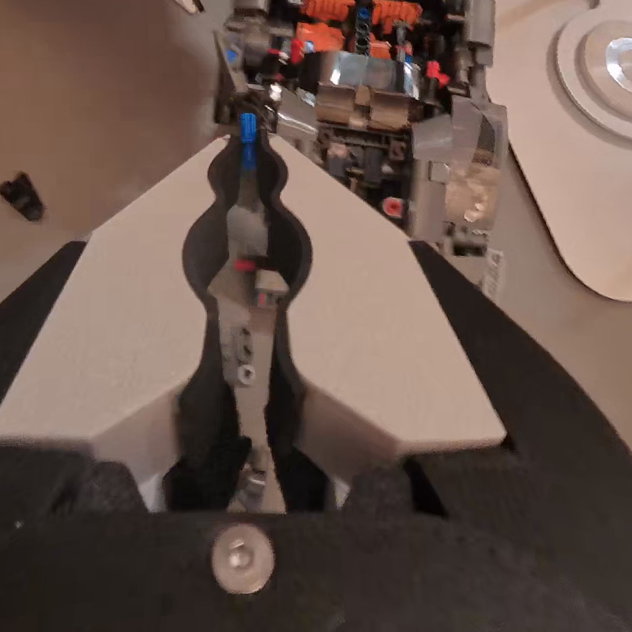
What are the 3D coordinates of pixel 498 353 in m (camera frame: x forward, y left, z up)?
(0.082, -0.025, -0.003)

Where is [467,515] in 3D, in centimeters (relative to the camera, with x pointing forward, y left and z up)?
(6.6, -1.5, -1.9)

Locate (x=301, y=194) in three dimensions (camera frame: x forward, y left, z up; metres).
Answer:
(0.105, 0.003, 0.026)

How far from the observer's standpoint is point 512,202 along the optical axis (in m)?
0.28

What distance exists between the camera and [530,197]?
0.916ft

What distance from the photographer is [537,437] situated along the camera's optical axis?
73mm

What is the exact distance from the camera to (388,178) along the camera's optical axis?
23.2 cm

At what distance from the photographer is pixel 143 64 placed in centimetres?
24.3

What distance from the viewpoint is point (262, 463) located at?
22.8cm

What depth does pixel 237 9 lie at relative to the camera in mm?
212

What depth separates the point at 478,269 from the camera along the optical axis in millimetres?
230

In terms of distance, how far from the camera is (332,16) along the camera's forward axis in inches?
9.42
